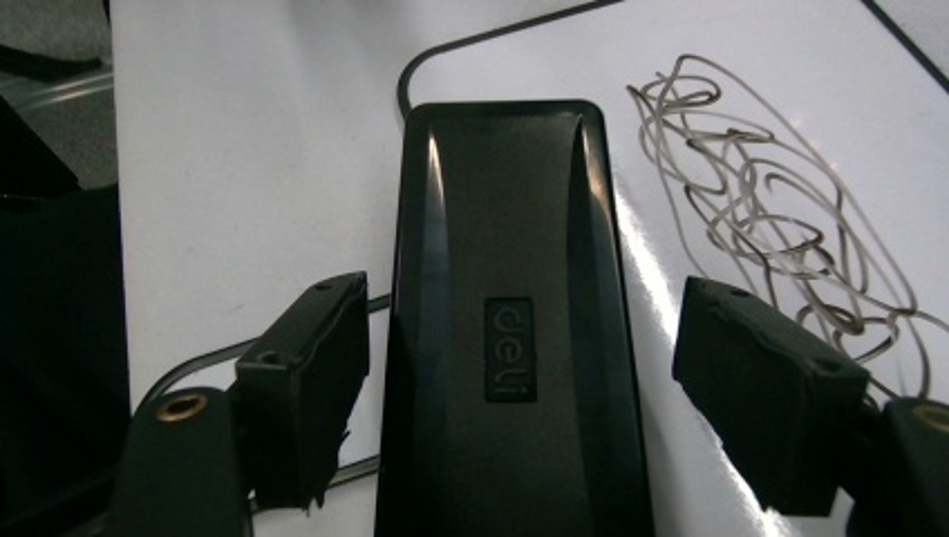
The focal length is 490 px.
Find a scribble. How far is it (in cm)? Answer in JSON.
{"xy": [766, 195], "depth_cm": 13.8}
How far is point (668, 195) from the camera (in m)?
0.14
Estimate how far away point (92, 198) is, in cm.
22.0
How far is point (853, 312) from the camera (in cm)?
12.3
